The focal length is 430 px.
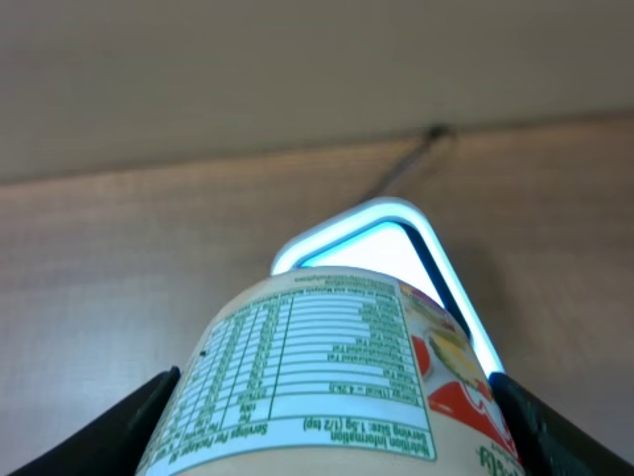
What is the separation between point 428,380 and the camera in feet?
0.231

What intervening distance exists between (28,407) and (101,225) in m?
0.137

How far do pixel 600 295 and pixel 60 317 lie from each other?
0.377 metres

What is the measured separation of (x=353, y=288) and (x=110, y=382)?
10.64 inches

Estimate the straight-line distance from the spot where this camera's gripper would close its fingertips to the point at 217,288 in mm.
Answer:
229

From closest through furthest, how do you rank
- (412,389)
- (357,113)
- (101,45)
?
1. (412,389)
2. (101,45)
3. (357,113)

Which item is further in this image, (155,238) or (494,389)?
(155,238)

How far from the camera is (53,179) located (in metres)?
0.370

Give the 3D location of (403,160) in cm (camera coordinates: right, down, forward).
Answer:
(6.7, -6.0, 33.0)

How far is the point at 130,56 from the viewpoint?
0.265 meters

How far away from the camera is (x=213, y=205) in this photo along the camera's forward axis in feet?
1.109

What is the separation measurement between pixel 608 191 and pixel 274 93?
247 mm

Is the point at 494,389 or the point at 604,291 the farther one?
the point at 604,291

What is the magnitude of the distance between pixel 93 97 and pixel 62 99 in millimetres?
21

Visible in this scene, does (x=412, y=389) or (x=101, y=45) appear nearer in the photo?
(x=412, y=389)

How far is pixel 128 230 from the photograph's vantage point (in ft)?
1.116

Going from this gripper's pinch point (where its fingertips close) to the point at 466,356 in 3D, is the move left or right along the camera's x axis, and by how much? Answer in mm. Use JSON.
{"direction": "right", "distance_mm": 26}

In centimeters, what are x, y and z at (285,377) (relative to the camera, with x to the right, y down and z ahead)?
(-0.5, 2.2, 6.9)

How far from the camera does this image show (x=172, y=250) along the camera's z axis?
32.8 centimetres

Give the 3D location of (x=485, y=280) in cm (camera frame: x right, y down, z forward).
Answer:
(11.4, 2.9, 28.6)

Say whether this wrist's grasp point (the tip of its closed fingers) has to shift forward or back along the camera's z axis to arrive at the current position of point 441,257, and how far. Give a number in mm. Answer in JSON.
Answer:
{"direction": "forward", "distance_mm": 117}

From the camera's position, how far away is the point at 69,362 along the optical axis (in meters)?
0.305

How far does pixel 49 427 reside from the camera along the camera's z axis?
0.952 ft

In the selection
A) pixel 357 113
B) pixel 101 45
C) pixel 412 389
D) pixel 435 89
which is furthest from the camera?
pixel 357 113

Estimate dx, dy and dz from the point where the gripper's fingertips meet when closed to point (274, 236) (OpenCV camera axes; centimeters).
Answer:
(-3.5, -3.6, 22.6)

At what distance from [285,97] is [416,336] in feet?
0.825

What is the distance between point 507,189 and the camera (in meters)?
0.308
